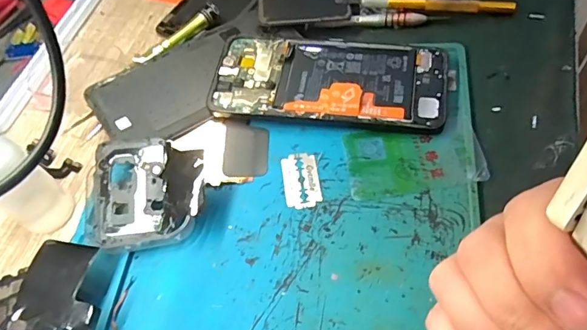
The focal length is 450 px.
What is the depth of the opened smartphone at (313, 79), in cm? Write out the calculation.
Edge pixels: (214, 76), (447, 94)
True size parallel to the image plane ≈ 16.4 cm
Size in the image = √((447 − 214)² + (94 − 76)²) = 234 px
Distance from the camera = focal length × true size / size in the image = 450 × 16.4 / 234 = 31.5 cm
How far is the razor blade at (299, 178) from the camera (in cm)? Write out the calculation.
Edge pixels: (297, 153), (307, 209)
True size parallel to the image plane ≈ 3.7 cm
Size in the image = √((307 − 297)² + (209 − 153)²) = 57 px
Distance from the camera = focal length × true size / size in the image = 450 × 3.7 / 57 = 29.2 cm
